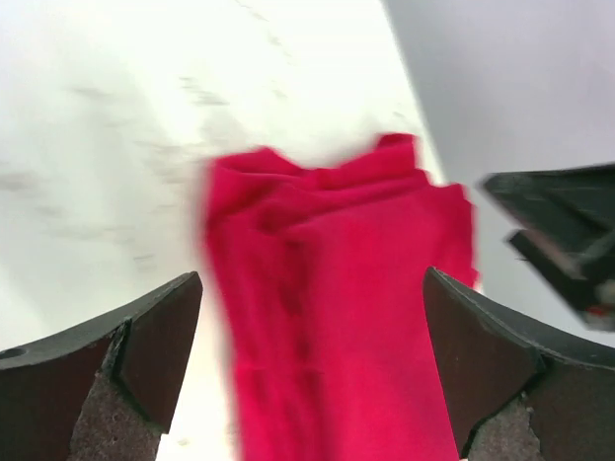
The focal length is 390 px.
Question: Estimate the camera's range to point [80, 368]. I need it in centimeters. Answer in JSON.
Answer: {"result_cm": 7.4}

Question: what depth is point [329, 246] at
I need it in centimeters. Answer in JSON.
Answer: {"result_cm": 22.6}

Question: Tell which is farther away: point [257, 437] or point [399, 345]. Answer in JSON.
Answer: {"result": "point [399, 345]"}

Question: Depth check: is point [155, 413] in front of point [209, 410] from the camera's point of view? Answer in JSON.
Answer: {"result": true}

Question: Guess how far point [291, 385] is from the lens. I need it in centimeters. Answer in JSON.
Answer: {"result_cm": 21.5}

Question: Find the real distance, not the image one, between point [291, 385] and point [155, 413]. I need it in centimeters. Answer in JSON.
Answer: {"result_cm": 11.9}

